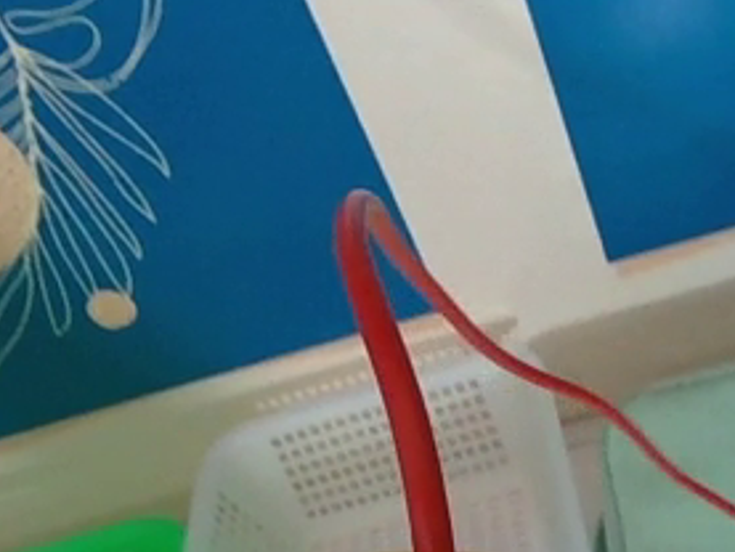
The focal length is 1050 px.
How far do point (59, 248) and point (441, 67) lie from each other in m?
0.30

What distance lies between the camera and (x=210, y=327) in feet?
2.56

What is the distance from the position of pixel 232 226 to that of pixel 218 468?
0.18m

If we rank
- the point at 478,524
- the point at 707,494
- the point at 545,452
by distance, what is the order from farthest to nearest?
the point at 478,524
the point at 545,452
the point at 707,494

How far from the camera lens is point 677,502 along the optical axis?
2.034 ft

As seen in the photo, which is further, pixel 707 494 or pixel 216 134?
pixel 216 134

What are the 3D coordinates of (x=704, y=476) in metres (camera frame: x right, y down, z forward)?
(0.204, 0.121, 0.624)

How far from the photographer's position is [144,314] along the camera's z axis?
2.541ft

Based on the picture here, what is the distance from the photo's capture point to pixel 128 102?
66.5 cm

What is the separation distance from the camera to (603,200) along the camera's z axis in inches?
27.82

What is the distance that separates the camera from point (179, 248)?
73.6cm

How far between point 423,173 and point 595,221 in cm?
12.7

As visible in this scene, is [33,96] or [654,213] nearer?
[33,96]

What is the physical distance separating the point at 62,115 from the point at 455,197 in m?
0.26

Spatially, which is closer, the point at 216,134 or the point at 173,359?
the point at 216,134

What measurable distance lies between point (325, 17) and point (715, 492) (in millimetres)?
367

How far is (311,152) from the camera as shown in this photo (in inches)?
27.00

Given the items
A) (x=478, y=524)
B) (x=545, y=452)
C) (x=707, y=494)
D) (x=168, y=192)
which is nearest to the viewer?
(x=707, y=494)

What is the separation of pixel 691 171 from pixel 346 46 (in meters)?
0.25

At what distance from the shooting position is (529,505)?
0.76 m

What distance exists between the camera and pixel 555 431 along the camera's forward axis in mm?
672

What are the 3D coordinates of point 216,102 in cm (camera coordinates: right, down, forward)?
(-9.5, -11.1, 66.4)

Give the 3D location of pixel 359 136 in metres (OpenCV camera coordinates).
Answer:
(-0.005, -0.091, 0.678)
